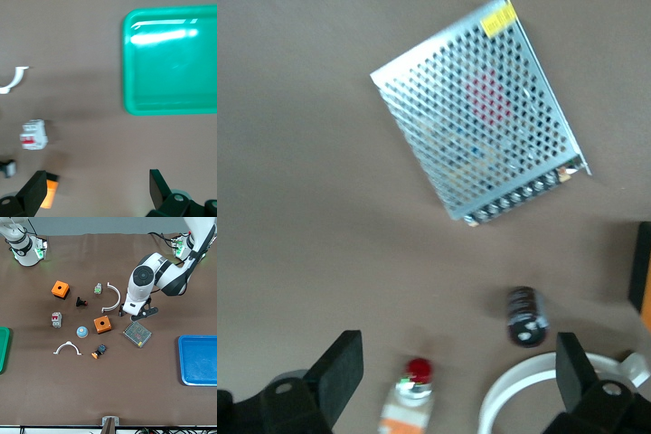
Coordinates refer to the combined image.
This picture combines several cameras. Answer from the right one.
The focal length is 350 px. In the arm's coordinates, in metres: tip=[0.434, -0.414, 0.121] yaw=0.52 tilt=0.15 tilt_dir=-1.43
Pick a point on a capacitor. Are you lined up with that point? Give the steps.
Capacitor: at (526, 316)
Going straight down, the gripper lands at: (477, 259)
Gap right in the image ≈ 0.038 m
Gap up in the image ≈ -0.028 m
Image right, in the arm's axes = (cos(yaw), sin(yaw)) = (cos(0.52), sin(0.52)) = (0.868, 0.497)
Image up, in the arm's axes = (-sin(yaw), cos(yaw)) = (-0.497, 0.868)
Move = gap right × image right + gap up × image up = 0.038 × (0.868, 0.497) + (-0.028) × (-0.497, 0.868) = (0.047, -0.005) m
Goal = tip + move = (0.434, -0.414) + (0.047, -0.005) = (0.481, -0.419) m
Length of the move = √(0.047² + (-0.005)²) = 0.047 m
Lined up (within 0.02 m)? 0.047 ≥ 0.02, so no
